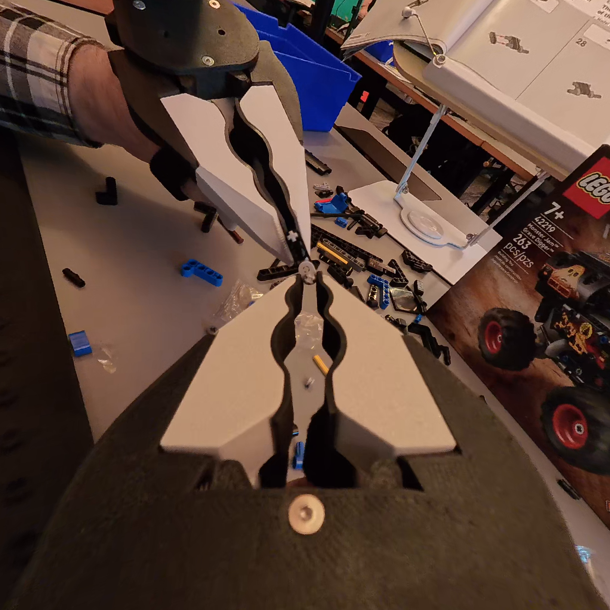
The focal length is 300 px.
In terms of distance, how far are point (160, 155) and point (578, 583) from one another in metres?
0.220

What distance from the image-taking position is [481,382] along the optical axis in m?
0.294

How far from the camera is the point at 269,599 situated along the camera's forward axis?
0.040m

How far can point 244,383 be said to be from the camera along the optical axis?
7.8 cm

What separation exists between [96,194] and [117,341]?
0.145 meters

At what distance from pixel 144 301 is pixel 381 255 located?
0.272m

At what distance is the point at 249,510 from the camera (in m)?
0.050

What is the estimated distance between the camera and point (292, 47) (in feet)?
1.961

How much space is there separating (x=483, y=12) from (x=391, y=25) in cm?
10.2

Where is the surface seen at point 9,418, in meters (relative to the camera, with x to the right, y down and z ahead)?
(-0.132, 0.051, 0.137)

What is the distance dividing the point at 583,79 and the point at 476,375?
1.071 feet

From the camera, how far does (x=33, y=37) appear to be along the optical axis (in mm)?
221

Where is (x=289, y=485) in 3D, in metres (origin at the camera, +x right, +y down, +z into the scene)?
(-0.009, 0.107, 0.177)

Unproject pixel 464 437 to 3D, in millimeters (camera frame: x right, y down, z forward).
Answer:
(35, 29, 65)

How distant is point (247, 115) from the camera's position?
165mm

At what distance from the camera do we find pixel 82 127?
9.89 inches

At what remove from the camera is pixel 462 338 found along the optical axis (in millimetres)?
302

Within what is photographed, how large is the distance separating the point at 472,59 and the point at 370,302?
0.963 ft
